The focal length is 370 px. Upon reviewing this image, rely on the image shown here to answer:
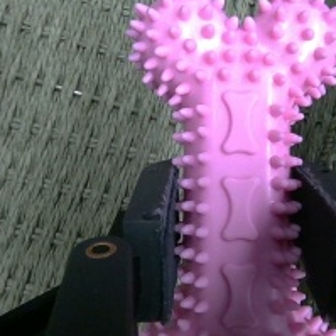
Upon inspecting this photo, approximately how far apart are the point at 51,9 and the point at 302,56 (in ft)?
0.540

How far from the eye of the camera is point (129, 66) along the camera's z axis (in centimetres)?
19.6

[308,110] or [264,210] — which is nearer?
[264,210]

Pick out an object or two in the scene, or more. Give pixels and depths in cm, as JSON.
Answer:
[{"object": "pink spiky bone-shaped toy", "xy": [237, 174], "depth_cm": 7.2}]

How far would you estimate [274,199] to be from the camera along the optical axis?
0.073m

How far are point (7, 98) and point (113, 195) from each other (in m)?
0.073

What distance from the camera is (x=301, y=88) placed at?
0.074m

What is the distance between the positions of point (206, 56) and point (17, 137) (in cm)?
14.9

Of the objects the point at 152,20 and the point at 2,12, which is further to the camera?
the point at 2,12

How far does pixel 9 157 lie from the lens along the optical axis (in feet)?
0.641

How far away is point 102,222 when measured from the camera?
0.195 metres

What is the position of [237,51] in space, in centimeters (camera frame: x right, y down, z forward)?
(1.4, -2.4, 7.4)

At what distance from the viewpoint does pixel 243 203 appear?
7.2 cm

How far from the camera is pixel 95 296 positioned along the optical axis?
5.8cm

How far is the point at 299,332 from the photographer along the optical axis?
7.1 centimetres

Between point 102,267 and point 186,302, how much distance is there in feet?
0.066

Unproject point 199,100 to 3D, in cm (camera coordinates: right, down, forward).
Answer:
(0.7, -1.4, 7.5)
